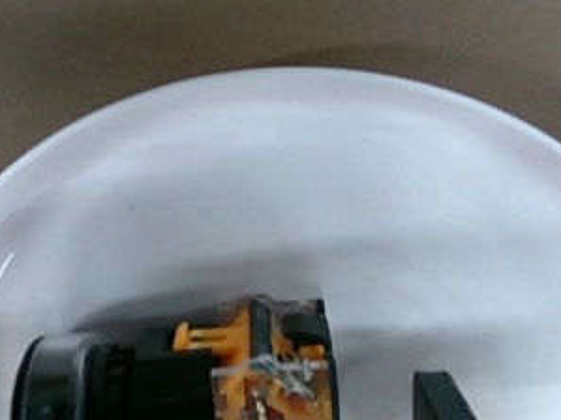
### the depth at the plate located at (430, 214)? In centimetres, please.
About 16.2 centimetres.

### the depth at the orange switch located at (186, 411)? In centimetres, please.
About 15.2 centimetres.

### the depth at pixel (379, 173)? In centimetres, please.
About 15.8 centimetres.

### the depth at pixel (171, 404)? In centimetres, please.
About 15.3 centimetres.

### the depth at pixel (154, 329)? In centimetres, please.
About 17.4 centimetres.

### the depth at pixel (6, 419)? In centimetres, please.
About 18.0 centimetres.

